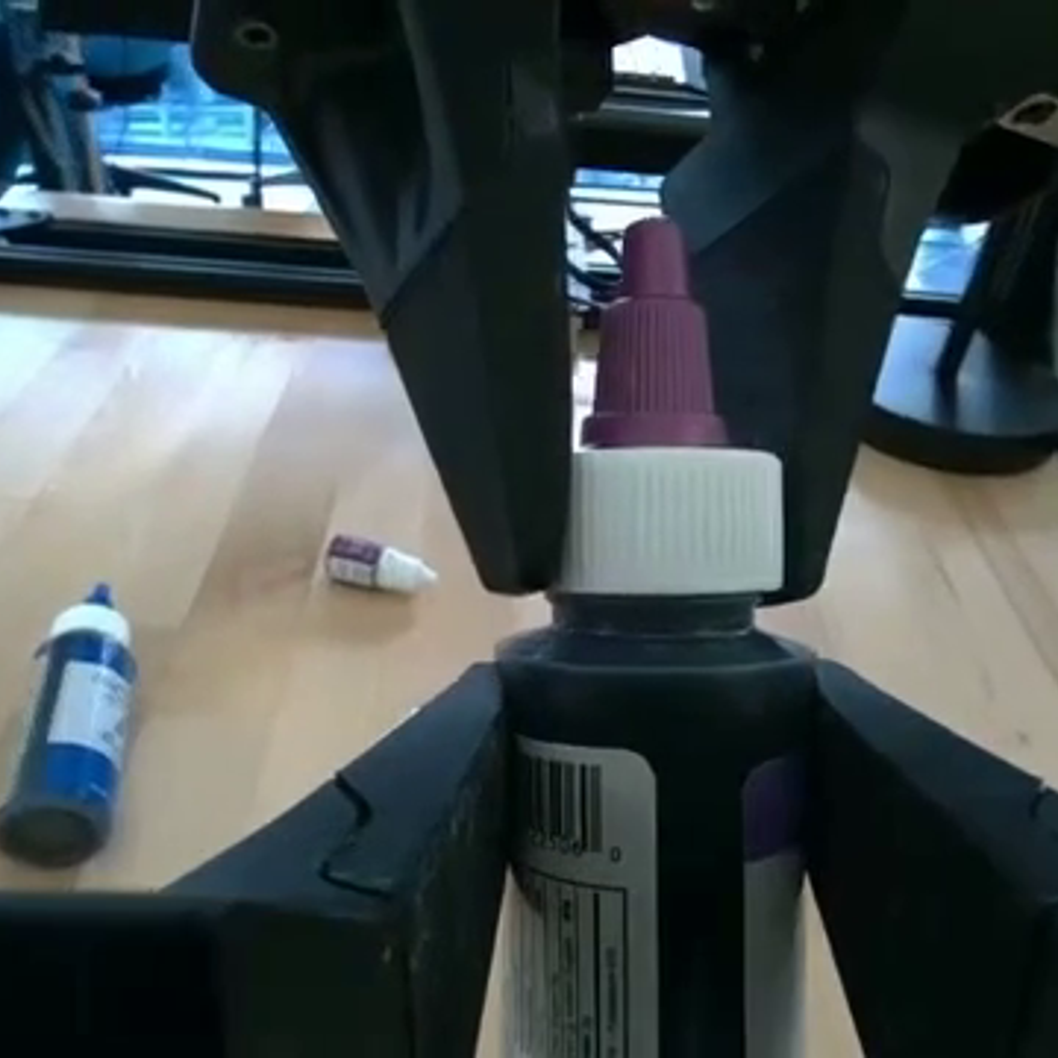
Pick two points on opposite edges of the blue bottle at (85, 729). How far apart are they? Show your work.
True span ~ 3.1 cm
Edges: (31, 715), (124, 740)
Span in pixels = sqrt((124 - 31)**2 + (740 - 715)**2) = 96 px
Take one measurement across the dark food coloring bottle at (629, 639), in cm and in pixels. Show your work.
True span ~ 2.7 cm
Edges: (512, 639), (777, 639)
Span in pixels = 777 - 512 = 265 px
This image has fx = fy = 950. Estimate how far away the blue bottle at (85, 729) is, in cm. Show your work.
Depth = focal length * true span / span in pixels = 950 * 3.1 / 96 = 30.7 cm
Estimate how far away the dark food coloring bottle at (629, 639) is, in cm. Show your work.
Depth = focal length * true span / span in pixels = 950 * 2.7 / 265 = 9.7 cm
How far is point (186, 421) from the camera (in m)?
0.526
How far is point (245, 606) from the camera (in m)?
0.414
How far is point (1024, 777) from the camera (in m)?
0.075
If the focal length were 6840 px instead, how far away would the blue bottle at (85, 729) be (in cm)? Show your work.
Depth = focal length * true span / span in pixels = 6840 * 3.1 / 96 = 220.9 cm
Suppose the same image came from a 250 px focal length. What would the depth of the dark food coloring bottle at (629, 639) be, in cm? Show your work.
Depth = focal length * true span / span in pixels = 250 * 2.7 / 265 = 2.5 cm
